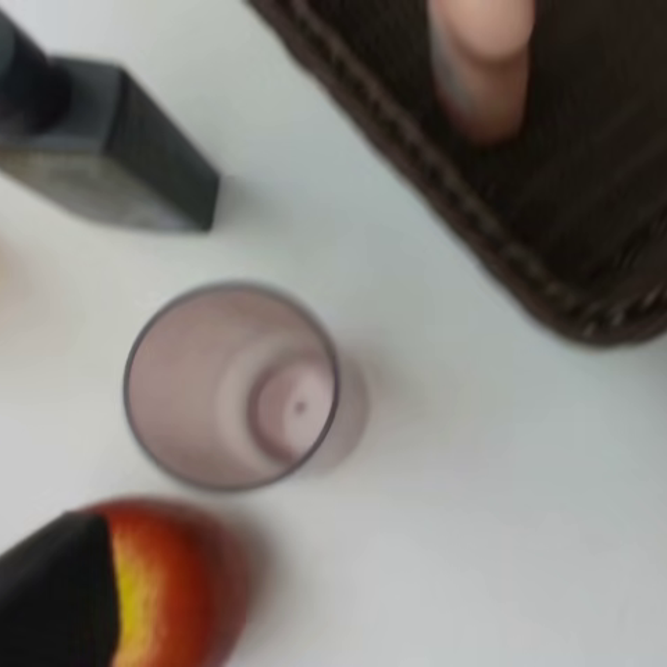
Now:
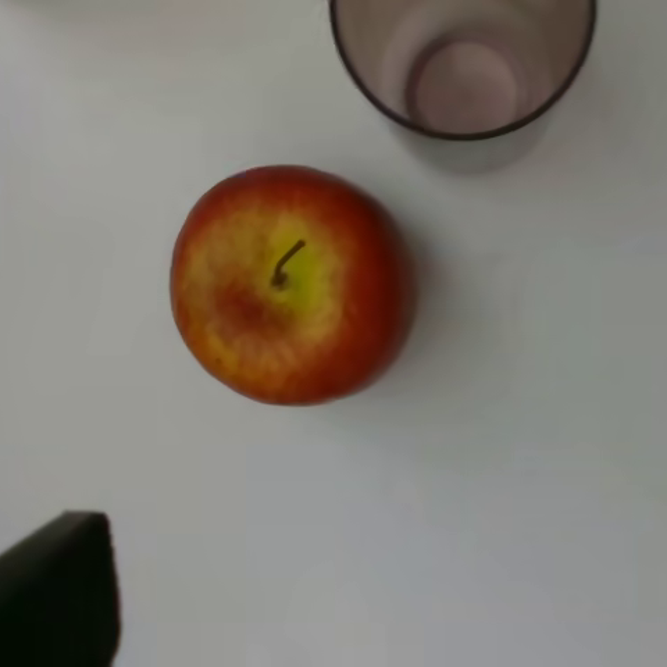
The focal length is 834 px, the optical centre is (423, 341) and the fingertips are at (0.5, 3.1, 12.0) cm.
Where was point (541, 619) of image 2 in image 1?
out of view
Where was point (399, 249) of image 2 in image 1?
[222, 569]
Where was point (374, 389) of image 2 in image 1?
out of view
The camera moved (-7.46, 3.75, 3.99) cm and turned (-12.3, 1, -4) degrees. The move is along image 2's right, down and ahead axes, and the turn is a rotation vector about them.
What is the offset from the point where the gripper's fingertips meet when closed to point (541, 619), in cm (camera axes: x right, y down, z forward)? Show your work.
Same point in image 1: out of view, so can't triangulate
Depth by eye: about 33.1 cm
Right of the camera: about 4.6 cm
Down from the camera: about 10.9 cm
From the fingertips = (right, down, depth) - fingertips = (4.6, 10.9, 33.1) - (0.5, 3.1, 12.0) = (4.1, 7.8, 21.1) cm
Between the fingers? no
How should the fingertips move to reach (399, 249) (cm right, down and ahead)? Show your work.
Same point in image 1: (222, 569)
Lens distortion: small
Without the rotation = (222, 569) rotated by (12.3, -1, 4) degrees = (204, 371)
Parallax in x = 204 - 399 = -195 px
Pixels from centre = 204 - 423 = -219 px
Depth = (focal length * move right - pixels from centre * move ahead) / parallax = (834 * (-7.46) - (-219) * 3.99) / (-195) = (-6221.64 - (-873.81)) / (-195) = -5347.83 / (-195) = 27.4 cm
Right of the camera = (x - centre x) * depth / focal length = (399 - 423) * 27.4 / 834 = -0.8 cm
Down from the camera = (y - centre y) * depth / focal length = (249 - 341) * 27.4 / 834 = -3.0 cm
From the fingertips = (right, down, depth) - fingertips = (-0.8, -3.0, 27.4) - (0.5, 3.1, 12.0) = (-1.3, -6.1, 15.4) cm
Between the fingers? no
